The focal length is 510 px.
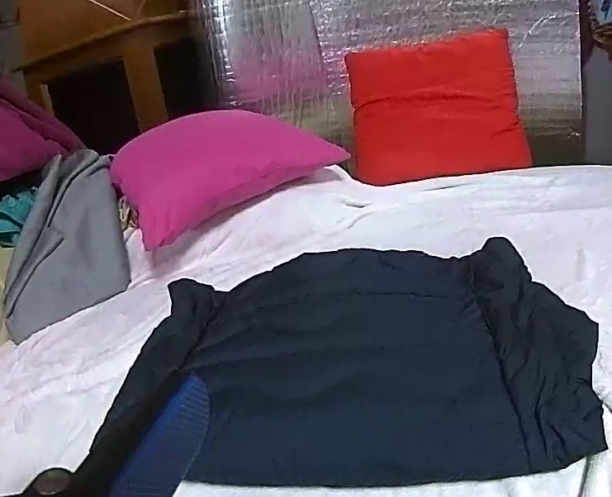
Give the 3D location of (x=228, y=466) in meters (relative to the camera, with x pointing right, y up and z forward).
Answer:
(-0.079, -0.200, 0.440)

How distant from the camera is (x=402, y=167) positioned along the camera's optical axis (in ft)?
3.465

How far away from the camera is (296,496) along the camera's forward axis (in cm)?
42.4

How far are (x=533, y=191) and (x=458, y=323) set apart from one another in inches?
19.24

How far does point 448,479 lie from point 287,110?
1.112 metres

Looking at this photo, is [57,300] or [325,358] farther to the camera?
[57,300]

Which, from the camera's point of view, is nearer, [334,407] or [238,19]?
[334,407]

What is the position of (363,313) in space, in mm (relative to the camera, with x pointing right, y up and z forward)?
(59, -67, 519)

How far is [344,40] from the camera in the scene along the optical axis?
1.200 m

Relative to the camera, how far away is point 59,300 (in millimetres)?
830

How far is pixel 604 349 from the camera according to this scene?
0.470 m

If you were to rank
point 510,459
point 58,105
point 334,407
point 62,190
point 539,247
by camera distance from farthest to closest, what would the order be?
1. point 58,105
2. point 62,190
3. point 539,247
4. point 334,407
5. point 510,459

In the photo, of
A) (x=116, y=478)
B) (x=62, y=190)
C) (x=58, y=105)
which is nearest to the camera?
(x=116, y=478)

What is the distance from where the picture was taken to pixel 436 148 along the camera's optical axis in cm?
105.1

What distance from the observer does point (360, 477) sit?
40.3cm

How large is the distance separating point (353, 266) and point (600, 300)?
30.8 centimetres

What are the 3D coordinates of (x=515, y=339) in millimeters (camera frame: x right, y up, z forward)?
(195, -89, 446)

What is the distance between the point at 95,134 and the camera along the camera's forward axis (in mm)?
1221

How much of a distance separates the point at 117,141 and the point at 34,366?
688mm

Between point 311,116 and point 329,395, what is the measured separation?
100.5 centimetres

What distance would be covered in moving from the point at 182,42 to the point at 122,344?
88.6 centimetres

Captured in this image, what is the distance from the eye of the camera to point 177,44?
48.85 inches

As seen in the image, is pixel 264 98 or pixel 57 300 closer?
pixel 57 300
